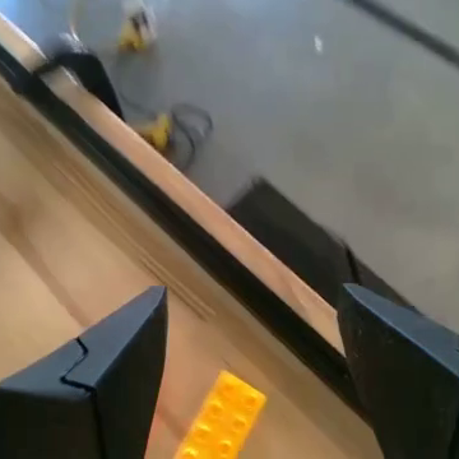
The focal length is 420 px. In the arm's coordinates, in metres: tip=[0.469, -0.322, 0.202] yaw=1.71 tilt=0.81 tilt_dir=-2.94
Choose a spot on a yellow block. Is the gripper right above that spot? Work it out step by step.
Yellow block: pixel (233, 402)
Spot straight below the gripper: (251, 380)
Gap right in the image ~ -0.012 m
Gap up in the image ~ -0.015 m
Image right, in the arm's axes = (cos(yaw), sin(yaw)) = (cos(1.71), sin(1.71)) = (-0.139, 0.990)
Image up, in the arm's axes = (-sin(yaw), cos(yaw)) = (-0.990, -0.139)
Move = gap right * image right + gap up * image up = -0.012 * (-0.139, 0.990) + (-0.015) * (-0.990, -0.139) = (0.017, -0.010) m
New position = tip + move = (0.469, -0.322) + (0.017, -0.010) = (0.486, -0.332) m
Length of the move = sqrt(0.017**2 + (-0.010)**2) = 0.01972 m
Lined up (within 0.02 m)? 0.01972 < 0.02, so yes
